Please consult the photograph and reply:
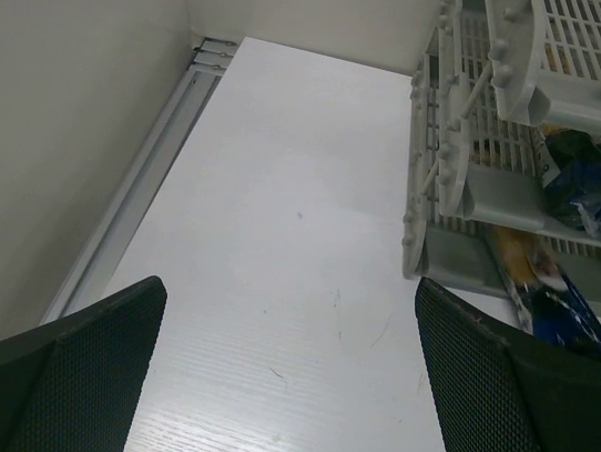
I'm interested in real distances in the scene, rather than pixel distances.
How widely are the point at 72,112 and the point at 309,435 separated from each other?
36.4cm

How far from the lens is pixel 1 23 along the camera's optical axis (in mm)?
316

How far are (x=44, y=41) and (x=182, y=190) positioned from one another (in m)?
0.183

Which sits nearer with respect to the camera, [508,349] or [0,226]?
[508,349]

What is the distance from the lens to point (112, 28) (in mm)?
450

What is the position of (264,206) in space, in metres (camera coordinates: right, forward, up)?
(-0.039, 0.478, 0.022)

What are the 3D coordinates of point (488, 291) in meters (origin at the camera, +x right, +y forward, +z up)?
(0.189, 0.432, -0.066)

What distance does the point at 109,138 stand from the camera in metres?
0.488

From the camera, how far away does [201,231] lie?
0.453 m

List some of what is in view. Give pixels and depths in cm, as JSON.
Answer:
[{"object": "shelf", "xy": [449, 154], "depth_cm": 37.1}, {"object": "metal rail", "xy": [144, 182], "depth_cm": 49.7}, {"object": "bottom tray", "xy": [449, 257], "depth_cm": 44.5}]

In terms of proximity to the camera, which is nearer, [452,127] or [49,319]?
[452,127]

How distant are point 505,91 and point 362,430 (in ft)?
0.920

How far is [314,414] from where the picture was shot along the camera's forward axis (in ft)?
1.187

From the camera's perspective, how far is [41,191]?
397 millimetres

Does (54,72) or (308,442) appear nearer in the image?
(308,442)

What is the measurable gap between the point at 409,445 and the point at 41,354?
13.53 inches

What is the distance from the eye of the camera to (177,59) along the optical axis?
0.620 meters

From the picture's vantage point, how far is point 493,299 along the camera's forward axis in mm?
437
